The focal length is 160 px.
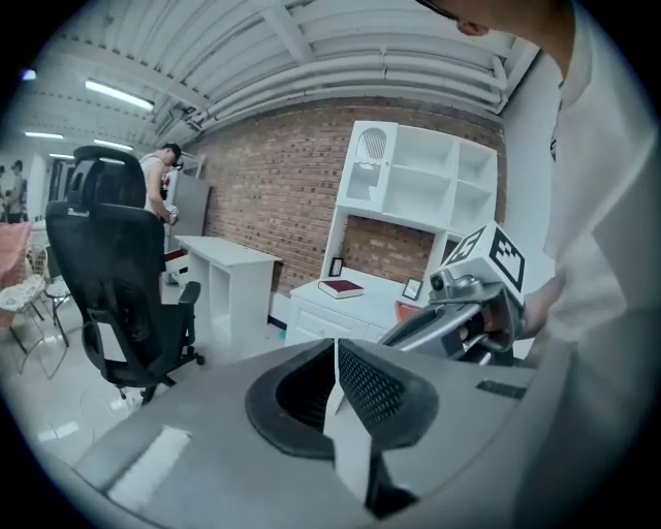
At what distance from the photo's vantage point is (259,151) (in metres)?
1.57

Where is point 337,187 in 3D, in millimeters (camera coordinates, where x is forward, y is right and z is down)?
(1313, 45, -656)

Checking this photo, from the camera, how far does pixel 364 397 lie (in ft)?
0.23

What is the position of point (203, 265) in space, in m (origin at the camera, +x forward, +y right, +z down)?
(1.364, -1.340, 0.042)

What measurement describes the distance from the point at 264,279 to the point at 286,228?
0.54 metres

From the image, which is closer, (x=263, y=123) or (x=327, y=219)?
(x=327, y=219)

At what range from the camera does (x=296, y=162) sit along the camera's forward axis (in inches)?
55.90

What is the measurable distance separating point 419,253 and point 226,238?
2211 millimetres

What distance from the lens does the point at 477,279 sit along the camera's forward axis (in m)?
0.12

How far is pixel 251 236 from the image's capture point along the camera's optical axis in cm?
167.3

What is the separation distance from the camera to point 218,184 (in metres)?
1.85

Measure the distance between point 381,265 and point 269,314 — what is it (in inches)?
51.12

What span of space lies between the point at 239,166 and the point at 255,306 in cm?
177.7

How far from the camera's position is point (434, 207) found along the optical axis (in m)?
1.00

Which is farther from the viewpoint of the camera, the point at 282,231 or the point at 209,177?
the point at 209,177

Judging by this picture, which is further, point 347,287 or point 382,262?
point 382,262

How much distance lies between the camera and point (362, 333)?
64.5cm
